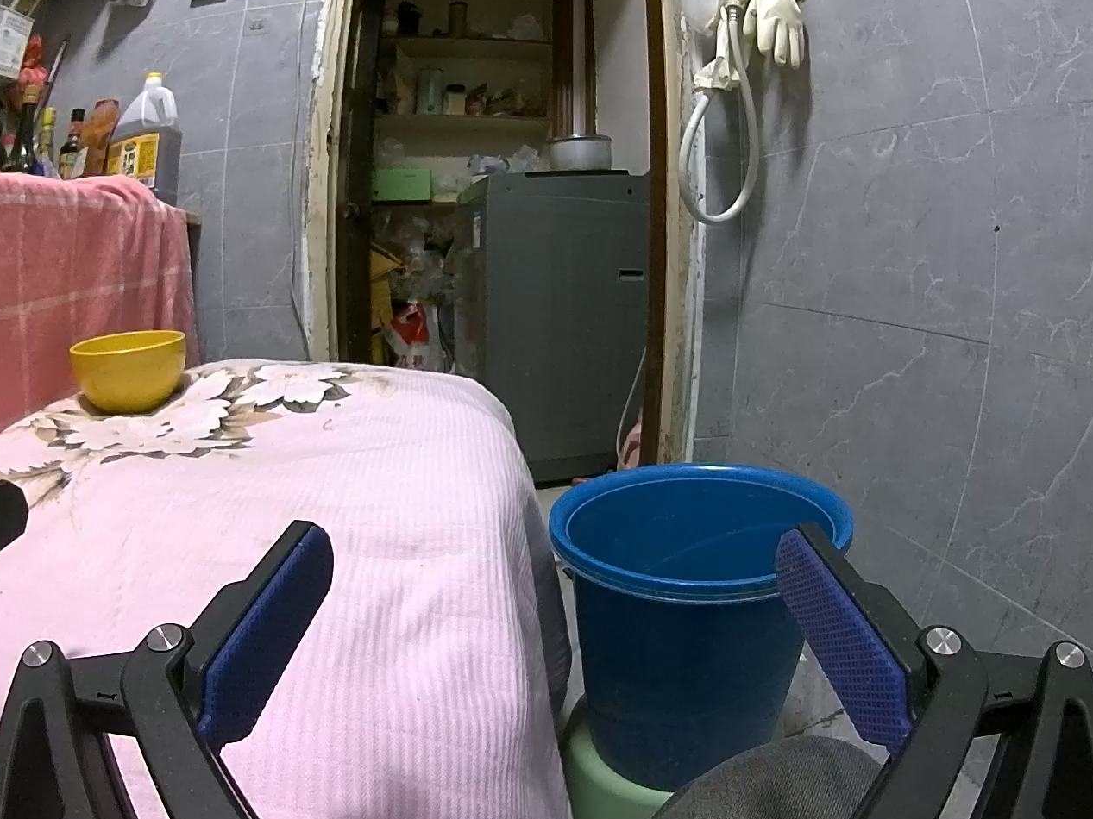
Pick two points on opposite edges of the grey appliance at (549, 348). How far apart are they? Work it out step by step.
Physical span ≈ 84.6 cm
Endpoints: (548, 485), (551, 170)
Span in the image = √((551 − 548)² + (485 − 170)²) = 315 px
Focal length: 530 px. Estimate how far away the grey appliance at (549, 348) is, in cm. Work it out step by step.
Depth = focal length × physical span / span in the image = 530 × 84.6 / 315 = 142.3 cm
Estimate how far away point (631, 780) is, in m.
0.399
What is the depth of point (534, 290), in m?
1.322
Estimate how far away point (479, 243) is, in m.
1.321
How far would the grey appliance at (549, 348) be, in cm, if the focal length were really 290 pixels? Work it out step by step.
Depth = focal length × physical span / span in the image = 290 × 84.6 / 315 = 77.9 cm
